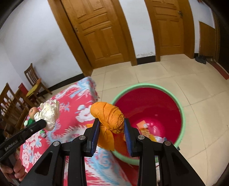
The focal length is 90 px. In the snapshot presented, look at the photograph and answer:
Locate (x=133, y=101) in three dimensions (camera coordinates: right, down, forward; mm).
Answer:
(80, 11, 328)

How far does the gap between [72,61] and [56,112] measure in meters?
1.506

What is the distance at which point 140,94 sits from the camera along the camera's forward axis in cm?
30.7

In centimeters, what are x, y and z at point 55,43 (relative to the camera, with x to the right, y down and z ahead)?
(-96.8, -93.5, 105.3)

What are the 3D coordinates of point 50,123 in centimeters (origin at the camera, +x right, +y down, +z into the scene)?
(-12.2, 5.0, 14.0)

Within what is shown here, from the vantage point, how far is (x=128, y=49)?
4.266 ft

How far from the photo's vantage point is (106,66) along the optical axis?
5.539 ft

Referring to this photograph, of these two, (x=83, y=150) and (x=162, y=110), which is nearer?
(x=83, y=150)

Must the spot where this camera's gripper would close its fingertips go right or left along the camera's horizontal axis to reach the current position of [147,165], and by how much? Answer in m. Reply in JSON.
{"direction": "right", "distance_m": 0.023}

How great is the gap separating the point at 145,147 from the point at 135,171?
313 mm

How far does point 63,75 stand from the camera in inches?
61.94

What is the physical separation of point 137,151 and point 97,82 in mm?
1396

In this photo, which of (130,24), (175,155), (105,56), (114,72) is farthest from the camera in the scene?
(105,56)

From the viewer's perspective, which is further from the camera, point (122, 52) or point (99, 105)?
point (122, 52)

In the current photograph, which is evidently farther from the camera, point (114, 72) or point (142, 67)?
point (114, 72)

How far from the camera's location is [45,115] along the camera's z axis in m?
0.138

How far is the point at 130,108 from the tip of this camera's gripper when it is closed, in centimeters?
23.5

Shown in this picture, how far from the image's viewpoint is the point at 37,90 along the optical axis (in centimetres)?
129.1

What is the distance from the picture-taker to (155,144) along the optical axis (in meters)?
0.069

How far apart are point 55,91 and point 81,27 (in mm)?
1488

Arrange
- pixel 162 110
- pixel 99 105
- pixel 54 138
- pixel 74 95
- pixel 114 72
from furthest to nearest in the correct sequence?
pixel 114 72 > pixel 74 95 > pixel 162 110 > pixel 54 138 > pixel 99 105

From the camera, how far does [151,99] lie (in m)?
0.310

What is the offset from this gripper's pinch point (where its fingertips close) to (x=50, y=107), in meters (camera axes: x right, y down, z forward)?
(-0.127, -0.017, 0.018)

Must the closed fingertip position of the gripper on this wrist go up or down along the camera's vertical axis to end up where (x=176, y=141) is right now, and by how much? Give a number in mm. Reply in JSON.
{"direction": "down", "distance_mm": 63}

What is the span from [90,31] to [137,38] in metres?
0.812

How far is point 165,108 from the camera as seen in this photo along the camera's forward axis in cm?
28.5

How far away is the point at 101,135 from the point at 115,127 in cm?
2.4
